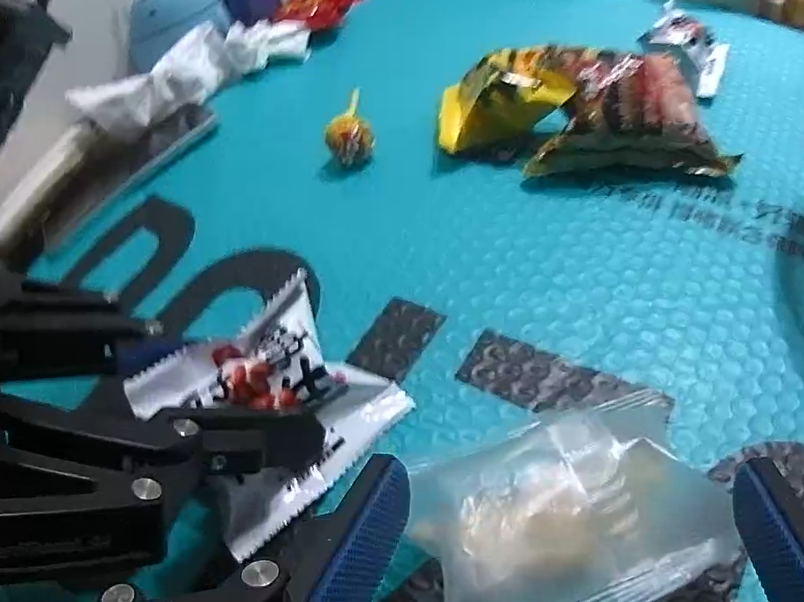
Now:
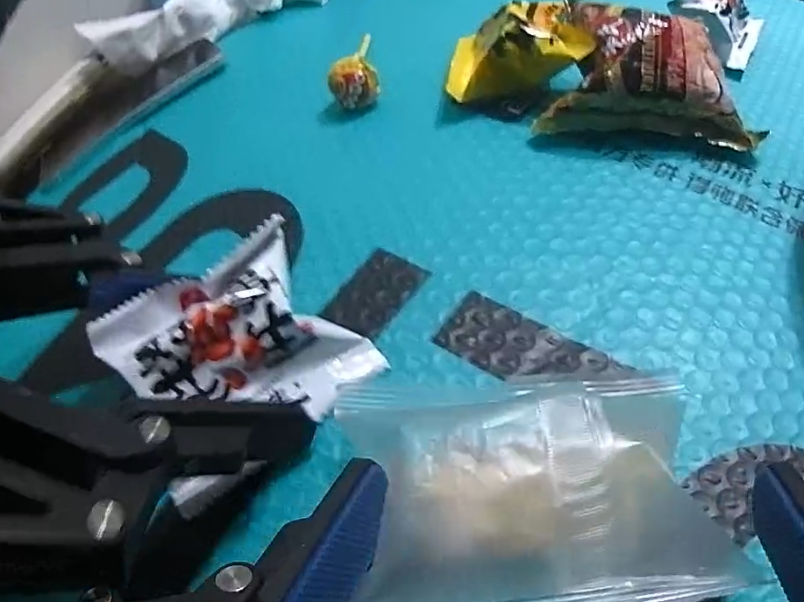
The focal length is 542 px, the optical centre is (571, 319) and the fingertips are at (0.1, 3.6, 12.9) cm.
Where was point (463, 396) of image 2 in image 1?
[489, 424]
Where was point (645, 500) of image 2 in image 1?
[665, 502]
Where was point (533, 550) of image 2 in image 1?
[568, 553]
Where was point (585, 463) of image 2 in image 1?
[601, 466]
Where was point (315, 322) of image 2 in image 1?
[346, 372]
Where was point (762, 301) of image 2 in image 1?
[752, 314]
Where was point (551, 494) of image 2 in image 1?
[579, 499]
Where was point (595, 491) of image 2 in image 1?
[617, 486]
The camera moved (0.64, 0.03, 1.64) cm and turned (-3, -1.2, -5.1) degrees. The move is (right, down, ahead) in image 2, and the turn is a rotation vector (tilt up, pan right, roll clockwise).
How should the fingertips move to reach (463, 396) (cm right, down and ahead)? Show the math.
Match in image 1: (489, 424)
Lens distortion: small
With the camera's turn undone = (489, 424) rotated by (3, 1.2, 5.1) degrees = (494, 387)
Disparity in x = 494 - 463 = 31 px
Pixels from centre = 494 - 571 = -77 px
Depth = (focal length * move right - pixels from centre * move ahead) / disparity = (542 * 0.64 - (-77) * 1.64) / 31 = (346.88 - (-126.28)) / 31 = 473.16 / 31 = 15.3 cm
Right of the camera = (x - centre x) * depth / focal length = (463 - 571) * 15.3 / 542 = -3.0 cm
Down from the camera = (y - centre y) * depth / focal length = (396 - 319) * 15.3 / 542 = 2.2 cm
From the fingertips = (right, down, depth) - fingertips = (-3.0, 2.2, 15.3) - (0.1, 3.6, 12.9) = (-3.1, -1.4, 2.4) cm
If I closed now, would that point be between the fingertips? no
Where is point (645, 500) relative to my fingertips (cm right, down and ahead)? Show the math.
Match in image 1: (665, 502)
Lens distortion: too large to triangulate
Estimated depth ~ 12.9 cm
Right of the camera ~ 1.8 cm
Down from the camera ~ 4.5 cm
From the fingertips = (right, down, depth) - fingertips = (1.8, 4.5, 12.9) - (0.1, 3.6, 12.9) = (1.7, 0.9, 0.0) cm
If I closed now, would that point be between the fingertips? yes
